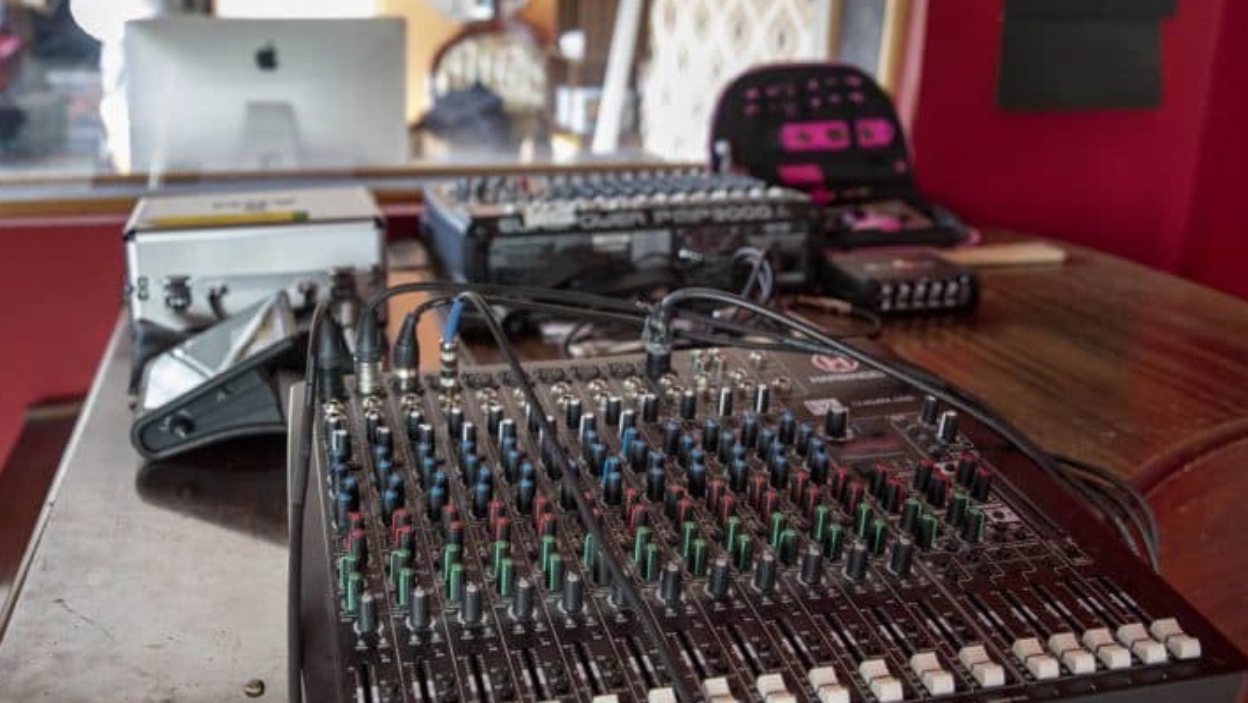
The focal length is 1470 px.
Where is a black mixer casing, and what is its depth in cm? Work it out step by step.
Pixel: (618, 228)
Endpoints: (421, 228), (815, 228)
Span in the image = 815 - 421 = 394 px
Actual span ≈ 49.2 cm
Depth = focal length × actual span / span in the image = 1470 × 49.2 / 394 = 183.6 cm
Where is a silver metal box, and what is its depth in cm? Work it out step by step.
Pixel: (245, 249)
Endpoints: (127, 270), (382, 226)
Span in the image = √((382 - 127)² + (270 - 226)²) = 259 px
Actual span ≈ 29.9 cm
Depth = focal length × actual span / span in the image = 1470 × 29.9 / 259 = 169.7 cm
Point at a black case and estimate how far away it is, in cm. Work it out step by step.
Pixel: (829, 152)
Endpoints: (731, 81), (956, 242)
Span in the image = √((956 - 731)² + (242 - 81)²) = 277 px
Actual span ≈ 39.8 cm
Depth = focal length × actual span / span in the image = 1470 × 39.8 / 277 = 211.2 cm
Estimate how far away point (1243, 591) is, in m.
1.667
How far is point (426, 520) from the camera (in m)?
1.163
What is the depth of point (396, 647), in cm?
105.5
